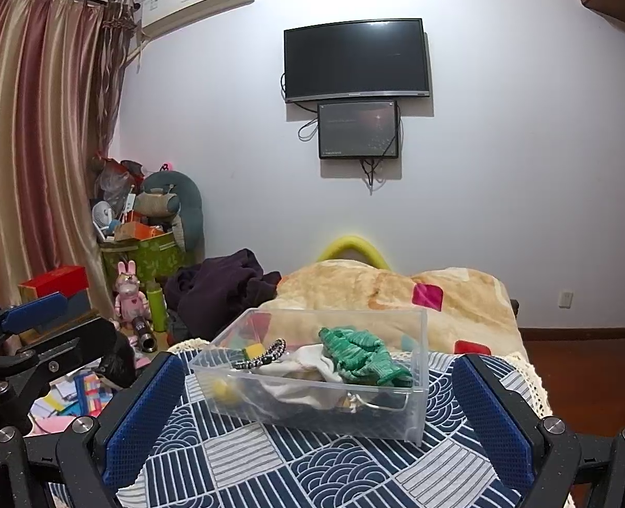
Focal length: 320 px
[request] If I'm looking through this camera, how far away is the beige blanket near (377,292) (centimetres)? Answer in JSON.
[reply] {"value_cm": 84.9}
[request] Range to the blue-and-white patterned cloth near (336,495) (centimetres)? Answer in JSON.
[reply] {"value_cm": 21.9}
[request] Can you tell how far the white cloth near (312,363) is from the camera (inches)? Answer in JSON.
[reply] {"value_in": 11.7}
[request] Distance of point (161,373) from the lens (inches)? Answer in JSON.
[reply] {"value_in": 3.5}
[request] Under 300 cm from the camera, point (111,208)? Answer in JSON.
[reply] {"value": true}
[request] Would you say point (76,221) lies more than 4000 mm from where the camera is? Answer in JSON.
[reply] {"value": false}
